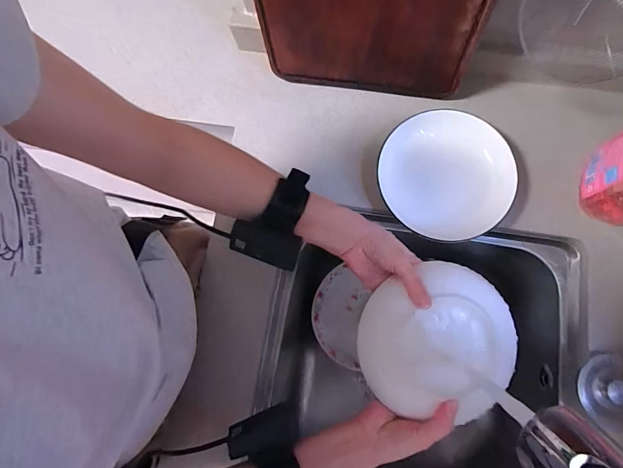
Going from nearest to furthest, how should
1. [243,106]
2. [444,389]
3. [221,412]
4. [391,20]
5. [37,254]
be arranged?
1. [37,254]
2. [444,389]
3. [391,20]
4. [221,412]
5. [243,106]

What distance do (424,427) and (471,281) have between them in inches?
6.32

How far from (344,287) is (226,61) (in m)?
0.406

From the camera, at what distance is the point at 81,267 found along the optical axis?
0.758ft

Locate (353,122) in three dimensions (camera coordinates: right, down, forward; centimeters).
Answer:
(6.3, -16.3, 51.6)

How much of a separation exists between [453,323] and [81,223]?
12.67 inches

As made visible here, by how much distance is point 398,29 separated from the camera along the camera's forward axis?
40.4 centimetres

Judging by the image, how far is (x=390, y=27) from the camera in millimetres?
404

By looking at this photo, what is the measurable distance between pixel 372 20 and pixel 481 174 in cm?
22.5

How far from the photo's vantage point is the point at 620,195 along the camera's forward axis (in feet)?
1.262

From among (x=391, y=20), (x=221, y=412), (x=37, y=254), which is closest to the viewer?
(x=37, y=254)

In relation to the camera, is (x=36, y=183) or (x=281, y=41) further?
(x=281, y=41)

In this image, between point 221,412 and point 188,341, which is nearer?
point 188,341

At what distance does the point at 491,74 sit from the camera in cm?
50.7

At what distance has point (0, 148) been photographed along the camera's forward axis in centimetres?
20.1

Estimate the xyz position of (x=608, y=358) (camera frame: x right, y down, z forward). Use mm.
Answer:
(372, 156, 410)

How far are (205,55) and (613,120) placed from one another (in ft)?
1.982

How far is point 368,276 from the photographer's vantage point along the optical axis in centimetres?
40.1

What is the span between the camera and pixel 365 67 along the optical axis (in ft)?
1.534

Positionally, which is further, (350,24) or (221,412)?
(221,412)

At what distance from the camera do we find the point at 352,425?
0.381 meters

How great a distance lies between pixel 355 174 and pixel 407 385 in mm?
284

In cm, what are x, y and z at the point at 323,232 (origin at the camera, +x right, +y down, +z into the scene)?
(1.5, -0.2, 39.2)
